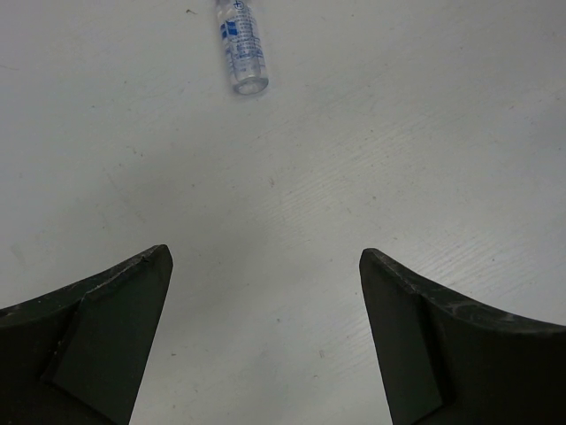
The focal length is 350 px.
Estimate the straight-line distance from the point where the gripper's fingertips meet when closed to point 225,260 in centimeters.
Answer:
15.8

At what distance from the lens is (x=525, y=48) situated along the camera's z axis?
30.0 cm

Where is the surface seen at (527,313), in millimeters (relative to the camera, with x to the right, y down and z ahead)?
(207, 81, 282)

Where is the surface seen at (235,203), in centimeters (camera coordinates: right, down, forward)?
(-3.6, -1.1, 30.5)

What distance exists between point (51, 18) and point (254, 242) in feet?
0.96

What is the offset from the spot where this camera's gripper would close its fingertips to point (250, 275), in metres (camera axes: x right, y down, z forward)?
(-0.017, 0.035, 0.149)

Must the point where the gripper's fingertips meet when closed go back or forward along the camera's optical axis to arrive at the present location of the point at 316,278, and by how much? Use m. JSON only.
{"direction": "forward", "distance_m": 0.146}

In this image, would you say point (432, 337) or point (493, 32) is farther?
point (493, 32)

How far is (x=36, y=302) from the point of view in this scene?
8.6 cm

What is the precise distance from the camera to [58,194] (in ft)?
1.03

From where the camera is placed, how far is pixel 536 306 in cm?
28.3

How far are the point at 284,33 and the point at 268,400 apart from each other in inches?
12.71

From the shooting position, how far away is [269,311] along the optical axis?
0.29 m

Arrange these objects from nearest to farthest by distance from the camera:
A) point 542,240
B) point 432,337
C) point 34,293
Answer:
1. point 432,337
2. point 542,240
3. point 34,293

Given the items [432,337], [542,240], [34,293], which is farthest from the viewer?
[34,293]

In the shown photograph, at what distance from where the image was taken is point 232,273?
0.30m

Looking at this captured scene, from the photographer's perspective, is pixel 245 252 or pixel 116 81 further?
pixel 116 81

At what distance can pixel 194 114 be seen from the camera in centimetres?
31.4

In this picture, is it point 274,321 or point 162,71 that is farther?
point 162,71

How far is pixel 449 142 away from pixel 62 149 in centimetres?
34.9

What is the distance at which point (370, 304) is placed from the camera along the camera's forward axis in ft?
0.45

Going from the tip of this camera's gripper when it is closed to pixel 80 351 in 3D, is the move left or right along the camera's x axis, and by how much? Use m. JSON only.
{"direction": "left", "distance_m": 0.042}

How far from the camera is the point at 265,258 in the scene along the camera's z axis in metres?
0.30

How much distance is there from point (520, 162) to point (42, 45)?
0.45 metres

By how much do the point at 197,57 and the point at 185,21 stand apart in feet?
0.13

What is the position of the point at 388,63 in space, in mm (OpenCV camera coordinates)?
(100, -136, 307)

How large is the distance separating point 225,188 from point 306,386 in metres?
0.18
